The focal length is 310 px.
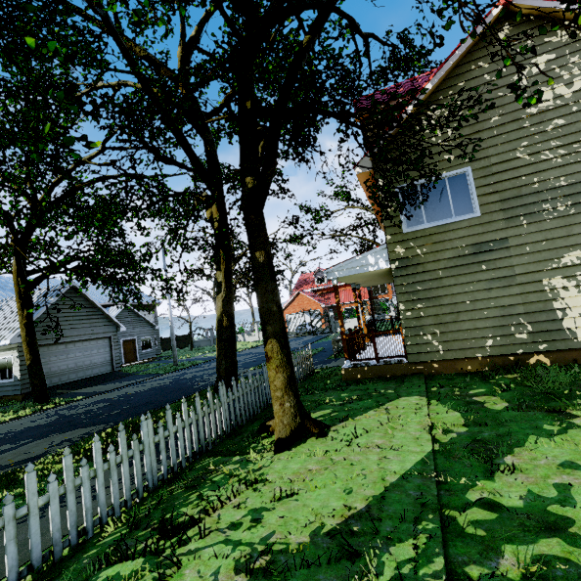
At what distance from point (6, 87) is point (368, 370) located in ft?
50.5

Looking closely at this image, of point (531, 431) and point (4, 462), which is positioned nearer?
point (531, 431)

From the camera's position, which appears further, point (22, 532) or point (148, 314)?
point (148, 314)

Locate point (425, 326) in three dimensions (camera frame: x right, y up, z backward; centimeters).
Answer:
(384, -101, -879)

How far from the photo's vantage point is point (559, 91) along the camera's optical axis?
773 centimetres

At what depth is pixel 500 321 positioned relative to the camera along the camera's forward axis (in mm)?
8112

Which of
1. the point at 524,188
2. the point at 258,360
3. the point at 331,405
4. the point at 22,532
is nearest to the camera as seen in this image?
the point at 22,532

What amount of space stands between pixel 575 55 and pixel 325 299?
40377 millimetres

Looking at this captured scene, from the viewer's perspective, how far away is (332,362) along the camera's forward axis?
45.2ft

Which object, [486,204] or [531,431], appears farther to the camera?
[486,204]

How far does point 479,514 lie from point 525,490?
0.69 metres

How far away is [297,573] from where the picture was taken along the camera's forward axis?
267 cm

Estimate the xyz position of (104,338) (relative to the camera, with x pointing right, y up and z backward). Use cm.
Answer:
(-1281, -333, -2181)

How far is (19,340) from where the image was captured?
55.5ft

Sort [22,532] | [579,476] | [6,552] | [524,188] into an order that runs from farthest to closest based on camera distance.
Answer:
[524,188] > [22,532] > [579,476] > [6,552]

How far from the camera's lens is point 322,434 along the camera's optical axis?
5508 mm

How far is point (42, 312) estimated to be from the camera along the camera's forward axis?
18.2 meters

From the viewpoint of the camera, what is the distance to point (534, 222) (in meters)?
7.89

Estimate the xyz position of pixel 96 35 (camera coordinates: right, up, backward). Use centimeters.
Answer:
(-714, 939, -1157)

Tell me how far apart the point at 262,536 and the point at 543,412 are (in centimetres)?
487

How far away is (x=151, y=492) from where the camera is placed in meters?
4.69

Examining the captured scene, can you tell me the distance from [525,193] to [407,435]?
7074 mm

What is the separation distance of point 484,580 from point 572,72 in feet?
35.6
